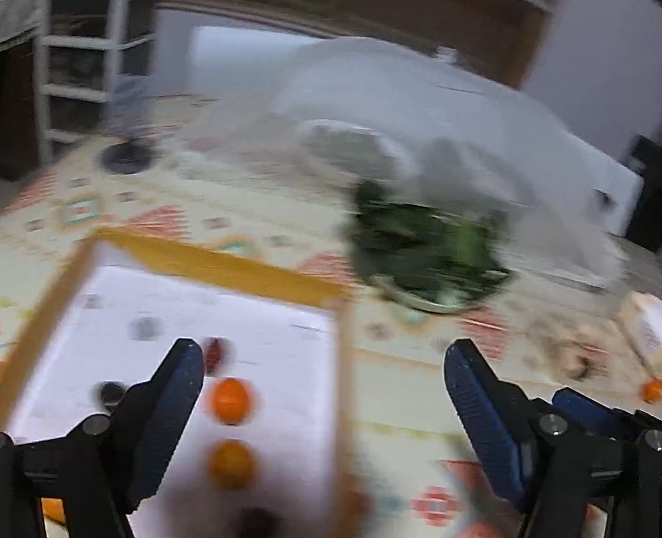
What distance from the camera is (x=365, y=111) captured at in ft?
1.81

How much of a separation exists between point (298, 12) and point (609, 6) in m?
1.26

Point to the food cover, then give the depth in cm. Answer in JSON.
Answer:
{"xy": [425, 102], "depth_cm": 54.5}

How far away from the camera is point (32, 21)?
0.88 meters

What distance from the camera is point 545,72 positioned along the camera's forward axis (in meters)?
1.22

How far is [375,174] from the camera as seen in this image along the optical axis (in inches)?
21.19

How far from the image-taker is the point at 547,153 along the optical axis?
0.52m

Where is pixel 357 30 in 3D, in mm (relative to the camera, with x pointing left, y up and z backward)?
(-105, 909, -1295)

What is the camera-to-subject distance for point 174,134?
51.5cm

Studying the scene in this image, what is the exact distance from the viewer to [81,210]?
1.176ft

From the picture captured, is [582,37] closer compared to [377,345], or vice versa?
[377,345]

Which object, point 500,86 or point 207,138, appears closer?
point 207,138

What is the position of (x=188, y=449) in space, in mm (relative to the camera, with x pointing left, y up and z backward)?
(94, -122, -230)

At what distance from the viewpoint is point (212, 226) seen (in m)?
0.40

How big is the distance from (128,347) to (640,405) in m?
0.58

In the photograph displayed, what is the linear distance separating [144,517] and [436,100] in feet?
1.99

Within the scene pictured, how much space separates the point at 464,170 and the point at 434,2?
42.06 inches

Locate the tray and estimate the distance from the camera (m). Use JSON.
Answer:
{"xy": [228, 264], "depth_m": 0.320}

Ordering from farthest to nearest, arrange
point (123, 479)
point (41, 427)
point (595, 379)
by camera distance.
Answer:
point (595, 379), point (41, 427), point (123, 479)
